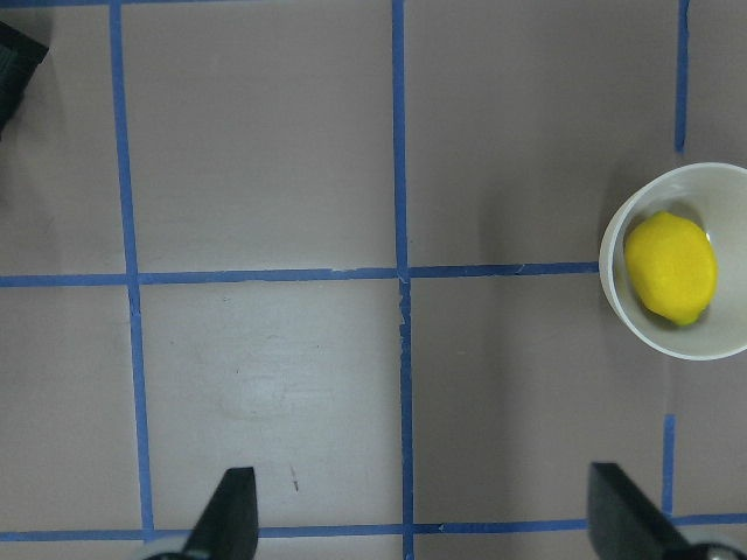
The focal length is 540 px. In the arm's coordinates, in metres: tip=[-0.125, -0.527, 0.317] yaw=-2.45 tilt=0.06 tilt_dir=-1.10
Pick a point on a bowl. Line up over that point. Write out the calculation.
Bowl: pixel (706, 193)
Going straight down, the gripper lands at: (388, 327)
Offset right in the picture ≈ 0.262 m
Offset up in the picture ≈ 0.110 m
Picture right, in the arm's axes = (cos(yaw), sin(yaw)) = (cos(-2.45), sin(-2.45)) = (-0.770, -0.638)
Picture up, in the arm's axes = (-sin(yaw), cos(yaw)) = (0.638, -0.770)
Move = offset right × picture right + offset up × picture up = 0.262 × (-0.770, -0.638) + 0.110 × (0.638, -0.770) = (-0.132, -0.252) m
Target = tip + move = (-0.125, -0.527) + (-0.132, -0.252) = (-0.257, -0.779) m
Distance to move = √((-0.132)² + (-0.252)²) = 0.284 m
Lined up before the move (within 0.02 m)? 0.284 ≥ 0.02, so no
